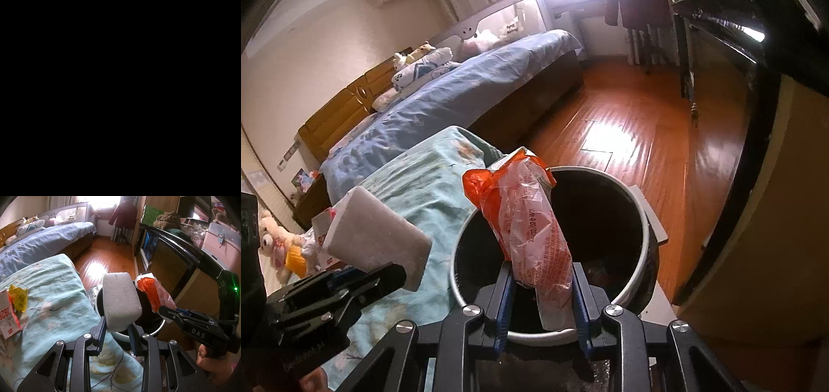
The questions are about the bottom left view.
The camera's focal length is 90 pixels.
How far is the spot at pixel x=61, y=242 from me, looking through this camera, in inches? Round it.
26in
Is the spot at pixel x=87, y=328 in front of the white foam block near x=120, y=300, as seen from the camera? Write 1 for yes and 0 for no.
0
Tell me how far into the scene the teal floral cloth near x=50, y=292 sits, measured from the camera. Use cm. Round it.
18cm
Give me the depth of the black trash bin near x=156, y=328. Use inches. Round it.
8in
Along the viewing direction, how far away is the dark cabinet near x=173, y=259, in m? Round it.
0.32m
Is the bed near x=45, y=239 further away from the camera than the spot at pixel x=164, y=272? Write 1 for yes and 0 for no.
1
